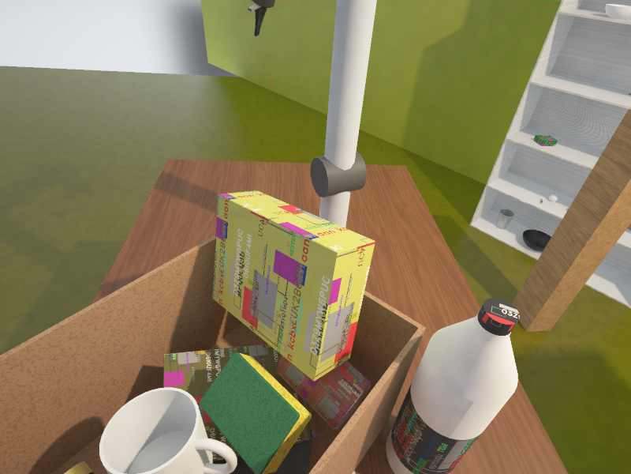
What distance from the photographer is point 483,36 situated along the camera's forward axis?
91.89 inches

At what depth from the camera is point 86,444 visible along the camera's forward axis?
49.3 cm

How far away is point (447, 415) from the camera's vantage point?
364mm

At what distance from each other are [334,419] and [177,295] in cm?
26.2

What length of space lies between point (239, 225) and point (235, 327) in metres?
0.276

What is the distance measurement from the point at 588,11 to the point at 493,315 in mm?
2037

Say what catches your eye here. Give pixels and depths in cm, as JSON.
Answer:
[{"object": "box", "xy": [290, 278], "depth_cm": 39.9}, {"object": "sponge", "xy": [255, 413], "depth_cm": 38.6}, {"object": "mug", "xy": [162, 438], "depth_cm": 41.8}, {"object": "can", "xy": [327, 389], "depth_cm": 44.4}]

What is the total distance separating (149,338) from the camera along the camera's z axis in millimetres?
497

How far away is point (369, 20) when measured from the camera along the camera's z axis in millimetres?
543

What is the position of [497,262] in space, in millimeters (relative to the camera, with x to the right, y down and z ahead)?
(1012, 143, 2030)

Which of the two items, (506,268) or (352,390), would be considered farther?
(506,268)

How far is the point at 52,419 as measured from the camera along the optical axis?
1.413ft

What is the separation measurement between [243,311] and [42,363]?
0.713ft

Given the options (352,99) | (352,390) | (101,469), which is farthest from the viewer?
(352,99)

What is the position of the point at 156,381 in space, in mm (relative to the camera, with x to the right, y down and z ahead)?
(-239, 217, 549)

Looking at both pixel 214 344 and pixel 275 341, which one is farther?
pixel 214 344

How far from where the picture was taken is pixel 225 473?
36.3 cm

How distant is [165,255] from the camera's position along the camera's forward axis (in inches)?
31.36
